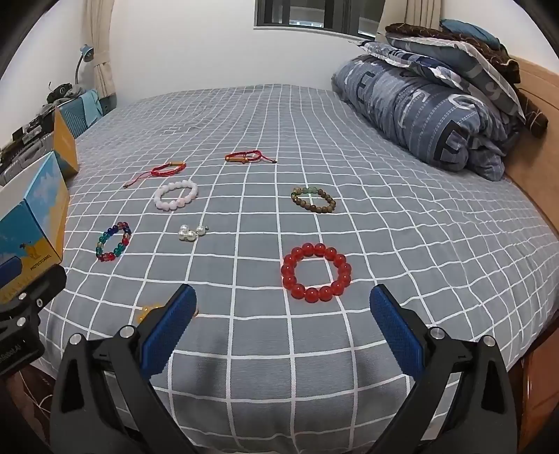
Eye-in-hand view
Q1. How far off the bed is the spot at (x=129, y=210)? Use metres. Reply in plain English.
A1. It's 0.000 m up.

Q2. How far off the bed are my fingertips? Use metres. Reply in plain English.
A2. The drop is 0.061 m.

